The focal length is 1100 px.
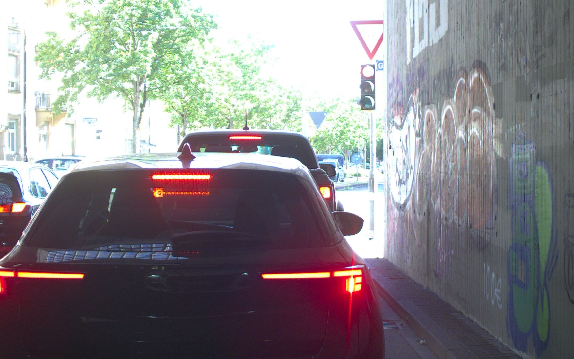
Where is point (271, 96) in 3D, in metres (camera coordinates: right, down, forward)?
(-1.14, -5.89, 78.68)

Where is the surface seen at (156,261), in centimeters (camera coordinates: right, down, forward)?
(-52, 33, 441)

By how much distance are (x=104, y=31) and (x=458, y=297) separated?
4836 centimetres

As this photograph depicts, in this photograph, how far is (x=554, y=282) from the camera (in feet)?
23.2

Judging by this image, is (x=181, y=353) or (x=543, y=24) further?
(x=543, y=24)

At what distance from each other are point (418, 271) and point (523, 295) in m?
5.31

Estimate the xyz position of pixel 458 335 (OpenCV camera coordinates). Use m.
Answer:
(1.42, 1.28, 9.10)

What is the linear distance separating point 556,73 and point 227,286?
141 inches

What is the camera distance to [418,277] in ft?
43.6

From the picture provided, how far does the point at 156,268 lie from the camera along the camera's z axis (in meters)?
4.34

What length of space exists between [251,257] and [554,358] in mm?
3384

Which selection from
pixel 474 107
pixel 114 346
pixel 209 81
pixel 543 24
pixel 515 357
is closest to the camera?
pixel 114 346

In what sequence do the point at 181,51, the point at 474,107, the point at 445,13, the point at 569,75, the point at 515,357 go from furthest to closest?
1. the point at 181,51
2. the point at 445,13
3. the point at 474,107
4. the point at 515,357
5. the point at 569,75

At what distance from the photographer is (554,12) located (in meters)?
7.05

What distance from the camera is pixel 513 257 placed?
8300 millimetres

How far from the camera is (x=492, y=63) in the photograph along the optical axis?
9.06 m

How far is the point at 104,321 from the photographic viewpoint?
4349 millimetres

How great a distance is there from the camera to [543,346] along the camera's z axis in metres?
7.34

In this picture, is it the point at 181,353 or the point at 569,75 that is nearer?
the point at 181,353

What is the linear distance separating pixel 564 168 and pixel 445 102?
4.53 metres

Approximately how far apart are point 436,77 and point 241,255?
782cm

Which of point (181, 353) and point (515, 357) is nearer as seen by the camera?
point (181, 353)

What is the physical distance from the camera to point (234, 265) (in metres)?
4.34
